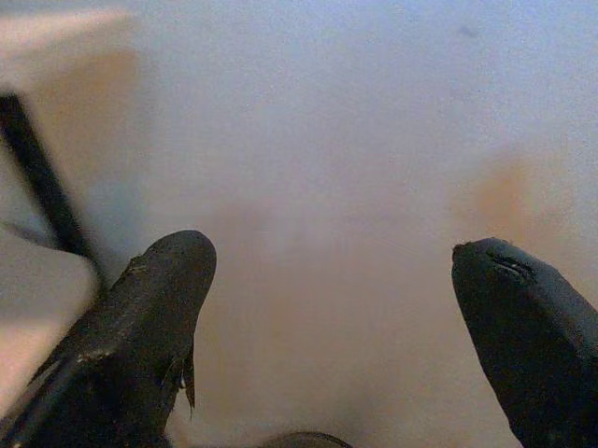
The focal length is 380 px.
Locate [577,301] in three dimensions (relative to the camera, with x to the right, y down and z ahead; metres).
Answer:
(0.050, 0.014, 0.068)

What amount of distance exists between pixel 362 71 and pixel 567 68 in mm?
146

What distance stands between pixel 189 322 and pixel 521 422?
0.227 ft

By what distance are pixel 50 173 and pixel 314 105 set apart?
0.226m

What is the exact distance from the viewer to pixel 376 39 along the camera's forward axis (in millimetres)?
262

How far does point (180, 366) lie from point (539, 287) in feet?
0.238

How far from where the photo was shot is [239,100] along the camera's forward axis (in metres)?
0.288

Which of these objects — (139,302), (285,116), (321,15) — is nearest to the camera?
(139,302)

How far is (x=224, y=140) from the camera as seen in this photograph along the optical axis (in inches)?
12.10

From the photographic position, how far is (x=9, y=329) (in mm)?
270

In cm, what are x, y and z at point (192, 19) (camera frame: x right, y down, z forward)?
(-7.4, -13.7, 25.3)

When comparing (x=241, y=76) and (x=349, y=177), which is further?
(x=349, y=177)

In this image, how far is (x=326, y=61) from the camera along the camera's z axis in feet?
0.888

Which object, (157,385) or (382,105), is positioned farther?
(382,105)

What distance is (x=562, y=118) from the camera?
291mm

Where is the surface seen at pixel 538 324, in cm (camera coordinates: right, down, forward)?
(4.2, 1.8, 6.7)

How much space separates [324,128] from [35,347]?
0.260 m

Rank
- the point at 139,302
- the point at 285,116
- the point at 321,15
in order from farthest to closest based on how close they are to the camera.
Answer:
the point at 285,116, the point at 321,15, the point at 139,302

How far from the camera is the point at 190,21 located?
9.99 inches

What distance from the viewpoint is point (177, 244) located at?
0.089 metres

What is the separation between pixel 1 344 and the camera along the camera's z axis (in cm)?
26.0

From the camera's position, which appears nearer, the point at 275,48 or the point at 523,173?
the point at 275,48
